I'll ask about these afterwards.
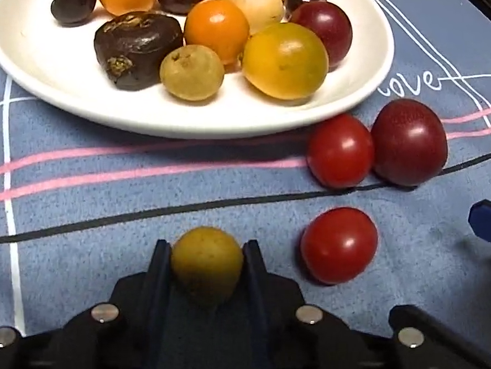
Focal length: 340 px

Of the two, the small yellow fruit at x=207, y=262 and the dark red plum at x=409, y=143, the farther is the dark red plum.
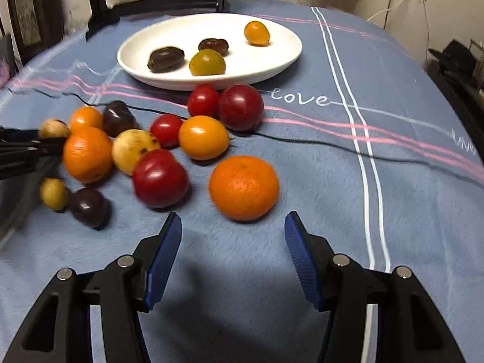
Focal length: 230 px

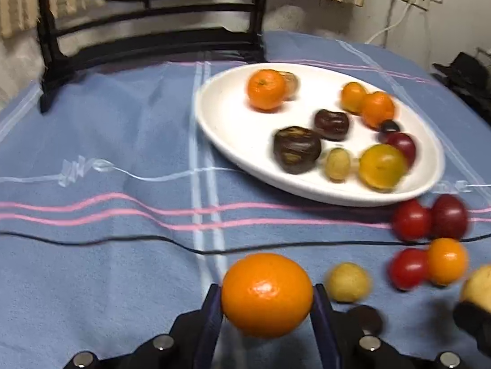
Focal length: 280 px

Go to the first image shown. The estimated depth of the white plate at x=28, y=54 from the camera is 0.163 m.
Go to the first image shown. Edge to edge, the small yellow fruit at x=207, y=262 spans 0.024 m.
